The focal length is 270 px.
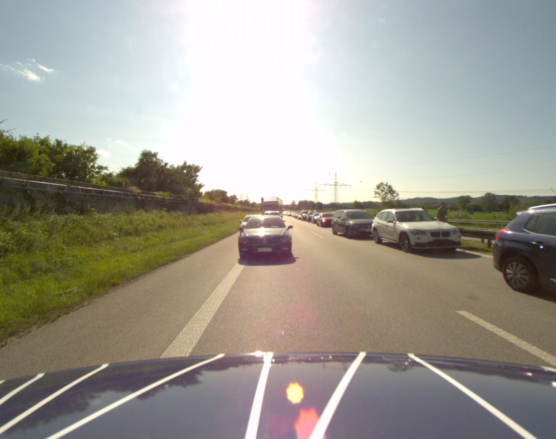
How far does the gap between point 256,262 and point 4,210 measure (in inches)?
319

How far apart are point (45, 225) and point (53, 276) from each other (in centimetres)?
285

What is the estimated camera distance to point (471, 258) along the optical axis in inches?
354

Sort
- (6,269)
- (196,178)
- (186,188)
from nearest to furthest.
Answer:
(6,269)
(186,188)
(196,178)

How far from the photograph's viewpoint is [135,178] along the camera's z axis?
74.6 feet

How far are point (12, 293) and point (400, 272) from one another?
9283 mm

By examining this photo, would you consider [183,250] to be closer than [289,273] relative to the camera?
No

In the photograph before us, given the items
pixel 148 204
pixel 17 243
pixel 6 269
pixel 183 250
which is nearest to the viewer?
pixel 6 269

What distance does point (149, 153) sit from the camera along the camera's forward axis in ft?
75.4

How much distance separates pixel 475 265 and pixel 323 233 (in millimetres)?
12713

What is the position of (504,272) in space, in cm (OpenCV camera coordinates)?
(412, 95, 513)

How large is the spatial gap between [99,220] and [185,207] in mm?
13927

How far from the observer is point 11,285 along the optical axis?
6.15m

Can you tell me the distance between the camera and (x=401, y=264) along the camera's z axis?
8.30 metres

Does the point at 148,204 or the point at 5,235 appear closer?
the point at 5,235

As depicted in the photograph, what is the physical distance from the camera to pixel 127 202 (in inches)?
629

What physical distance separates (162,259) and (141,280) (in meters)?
3.00

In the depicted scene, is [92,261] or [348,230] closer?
[92,261]

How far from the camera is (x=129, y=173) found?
885 inches

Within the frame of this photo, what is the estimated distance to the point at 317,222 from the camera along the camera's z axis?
30151mm

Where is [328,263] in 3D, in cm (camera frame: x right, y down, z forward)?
(157, 139, 867)

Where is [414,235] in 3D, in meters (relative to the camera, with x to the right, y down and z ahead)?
(4.60, 0.54, 9.39)

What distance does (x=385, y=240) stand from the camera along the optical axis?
37.6 feet
